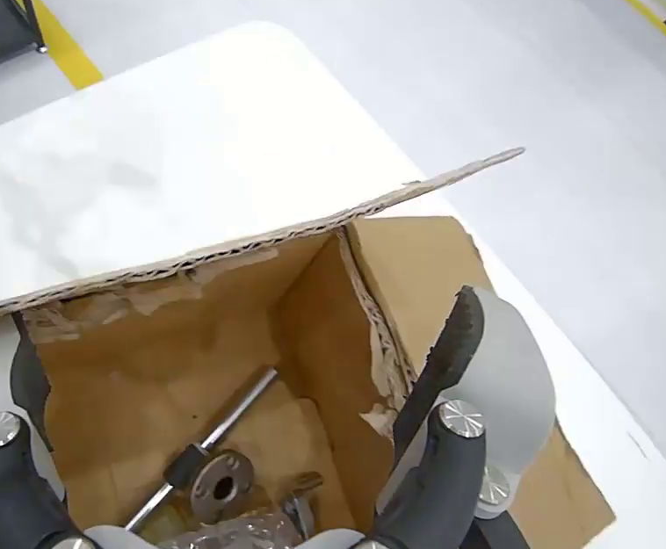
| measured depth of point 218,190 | 0.4 metres |
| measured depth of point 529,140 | 1.6 metres |
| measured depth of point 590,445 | 0.5 metres |
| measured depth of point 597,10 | 2.1 metres |
